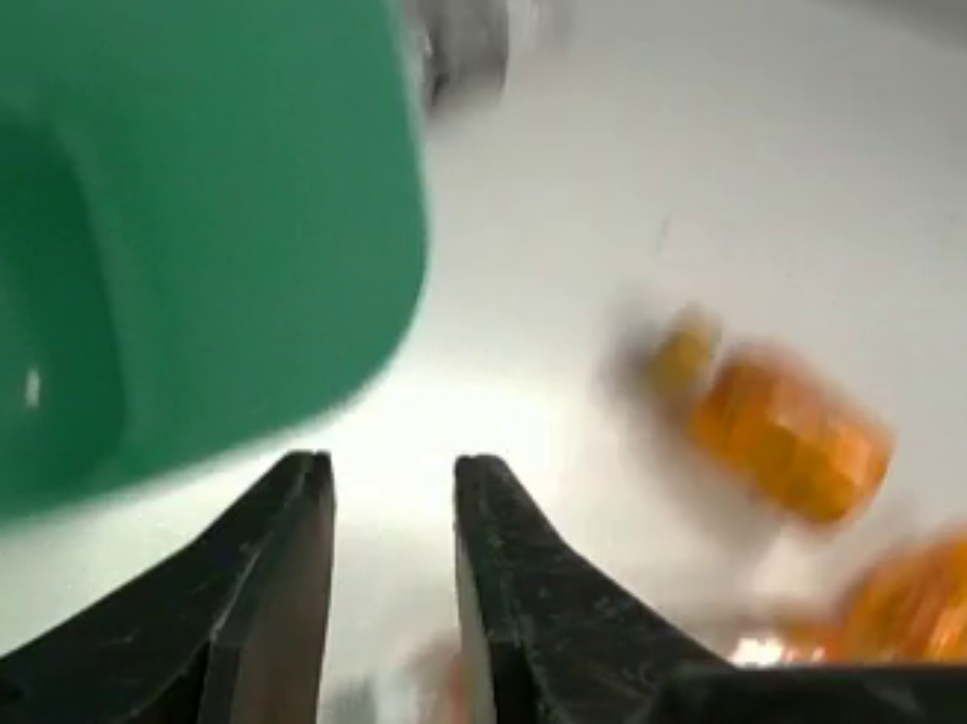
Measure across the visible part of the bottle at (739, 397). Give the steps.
Actual span: about 12.5 cm
Edge pixels: (662, 339), (872, 499)
Span in the image = sqrt((872 - 662)^2 + (499 - 339)^2) = 264 px
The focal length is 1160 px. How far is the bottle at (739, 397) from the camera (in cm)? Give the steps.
Distance = focal length * actual span / span in the image = 1160 * 12.5 / 264 = 54.9 cm
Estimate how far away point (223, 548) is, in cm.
10.7
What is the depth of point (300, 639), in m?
0.13
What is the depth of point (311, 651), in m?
0.14
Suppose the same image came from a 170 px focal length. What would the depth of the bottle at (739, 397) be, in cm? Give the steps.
Distance = focal length * actual span / span in the image = 170 * 12.5 / 264 = 8.0 cm
